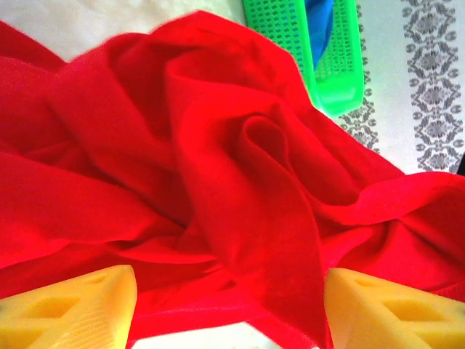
**How far up or down in the gripper frame must the TCP shift to be aligned with the dark blue garment at (317, 21)? A rough figure will do.**
Jog 93 millimeters up.

**how far sideways is the dark blue garment at (317, 21) from the tool tip
A rough figure will do.**
122 millimeters right, roughly.

**Looking down the gripper's axis, how far ahead of the tips is the dark blue garment at (317, 21)? A rough figure will do.**
386 millimeters in the pointing direction.

